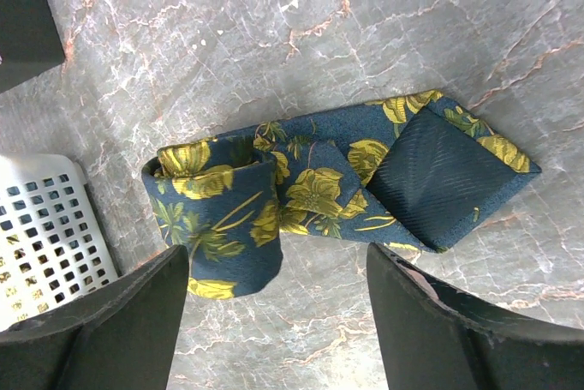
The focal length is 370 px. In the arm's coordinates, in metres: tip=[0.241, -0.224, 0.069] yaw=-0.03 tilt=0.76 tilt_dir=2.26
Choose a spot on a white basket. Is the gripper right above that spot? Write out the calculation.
White basket: pixel (14, 206)
Where the gripper would land: (322, 220)
Offset right in the picture ≈ -0.210 m
Offset up in the picture ≈ -0.014 m (as if seen from straight overhead; perspective puts the point's pixel above the landing spot)
Picture right, in the arm's axes = (cos(yaw), sin(yaw)) = (cos(-0.03), sin(-0.03)) = (1.000, -0.030)
Picture up, in the arm's axes = (-sin(yaw), cos(yaw)) = (0.030, 1.000)
Move = offset right × picture right + offset up × picture up = -0.210 × (1.000, -0.030) + (-0.014) × (0.030, 1.000) = (-0.210, -0.008) m
Target = tip + move = (0.241, -0.224) + (-0.210, -0.008) = (0.031, -0.232) m
Distance to move = √((-0.210)² + (-0.008)²) = 0.210 m
Lined up (within 0.02 m)? 0.210 ≥ 0.02, so no
